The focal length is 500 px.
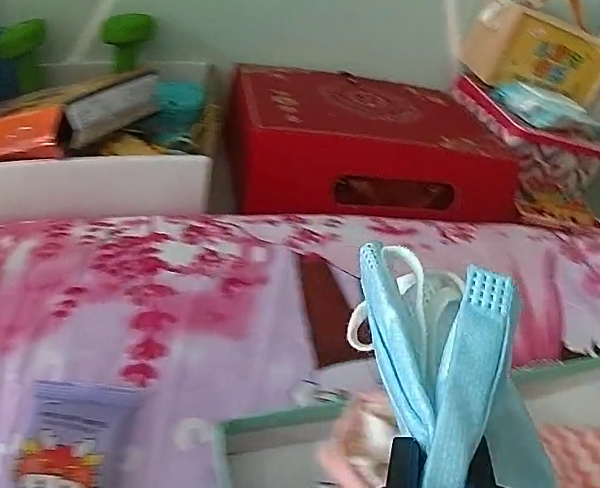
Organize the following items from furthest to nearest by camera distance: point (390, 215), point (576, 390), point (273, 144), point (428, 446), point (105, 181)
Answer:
point (390, 215)
point (273, 144)
point (105, 181)
point (576, 390)
point (428, 446)

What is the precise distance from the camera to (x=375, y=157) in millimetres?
527

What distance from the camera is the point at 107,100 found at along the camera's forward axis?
44.8 centimetres

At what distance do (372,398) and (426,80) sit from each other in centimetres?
66.9

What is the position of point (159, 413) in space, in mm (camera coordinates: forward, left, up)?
(262, 83, -90)

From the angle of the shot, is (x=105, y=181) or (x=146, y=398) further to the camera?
(x=105, y=181)

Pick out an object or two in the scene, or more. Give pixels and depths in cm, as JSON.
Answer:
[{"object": "purple snack packet", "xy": [60, 472], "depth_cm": 20.6}, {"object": "white bin", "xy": [28, 179], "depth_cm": 39.5}, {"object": "light blue face mask", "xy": [447, 382], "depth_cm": 10.3}, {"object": "red box", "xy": [370, 155], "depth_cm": 52.4}, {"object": "orange zigzag cloth", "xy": [597, 481], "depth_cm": 22.7}]

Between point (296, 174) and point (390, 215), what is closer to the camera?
point (296, 174)

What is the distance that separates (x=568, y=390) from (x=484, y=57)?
1.780ft

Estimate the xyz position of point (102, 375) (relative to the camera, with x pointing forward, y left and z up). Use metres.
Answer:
(0.277, 0.122, -0.072)

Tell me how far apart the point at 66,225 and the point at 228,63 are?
15.35 inches

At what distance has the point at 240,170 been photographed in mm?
529

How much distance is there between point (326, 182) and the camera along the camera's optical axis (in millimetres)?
521

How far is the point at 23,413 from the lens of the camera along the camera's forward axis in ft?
0.81

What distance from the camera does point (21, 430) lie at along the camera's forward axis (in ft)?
0.77

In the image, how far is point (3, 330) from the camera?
290 mm

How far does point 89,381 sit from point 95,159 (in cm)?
21.0

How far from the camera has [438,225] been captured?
479 mm
